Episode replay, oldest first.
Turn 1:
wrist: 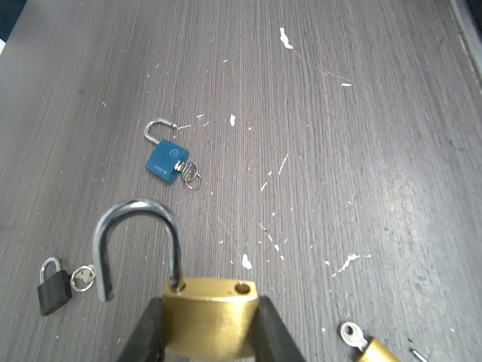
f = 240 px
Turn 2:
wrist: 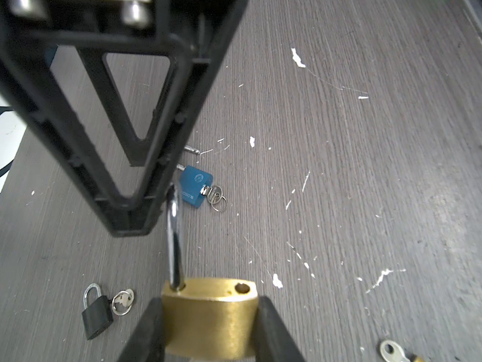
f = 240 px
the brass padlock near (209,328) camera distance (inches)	3.4
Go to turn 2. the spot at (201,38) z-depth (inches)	2.2
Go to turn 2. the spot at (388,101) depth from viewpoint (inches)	9.8
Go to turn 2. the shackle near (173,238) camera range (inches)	3.3
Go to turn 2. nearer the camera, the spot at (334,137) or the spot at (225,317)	spot at (225,317)
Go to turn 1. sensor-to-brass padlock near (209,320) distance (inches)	3.4
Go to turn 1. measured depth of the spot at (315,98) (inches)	10.0
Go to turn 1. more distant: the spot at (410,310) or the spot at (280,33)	spot at (280,33)
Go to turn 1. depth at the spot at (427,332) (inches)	7.1
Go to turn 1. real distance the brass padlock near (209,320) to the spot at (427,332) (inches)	6.6
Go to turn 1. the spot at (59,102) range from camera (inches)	13.3
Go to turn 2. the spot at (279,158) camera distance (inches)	10.3
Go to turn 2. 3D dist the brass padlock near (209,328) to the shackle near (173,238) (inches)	1.3
